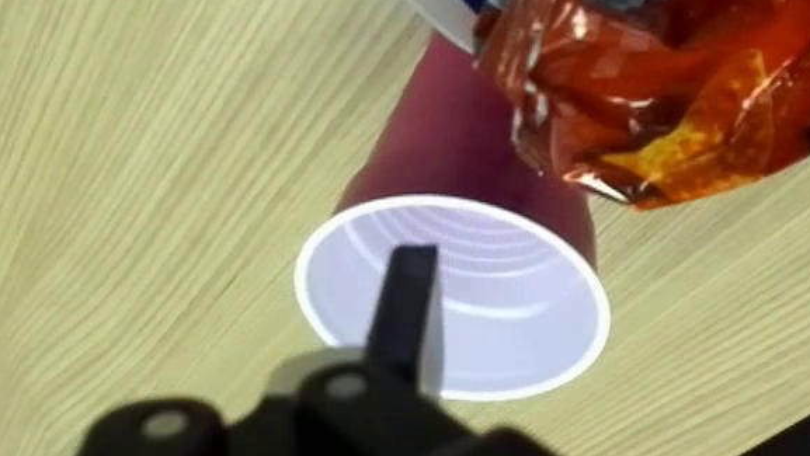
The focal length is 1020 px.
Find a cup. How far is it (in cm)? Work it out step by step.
Location: (442, 192)
Edges: (358, 173), (609, 326)
Apparent span = sqrt((609 - 358)**2 + (326 - 173)**2) = 294 px
Actual span ~ 8.5 cm
Distance from the camera = focal length * actual span / apparent span = 1020 * 8.5 / 294 = 29.5 cm
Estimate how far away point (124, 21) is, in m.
0.393
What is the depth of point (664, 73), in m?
0.192
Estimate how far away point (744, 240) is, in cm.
43.5
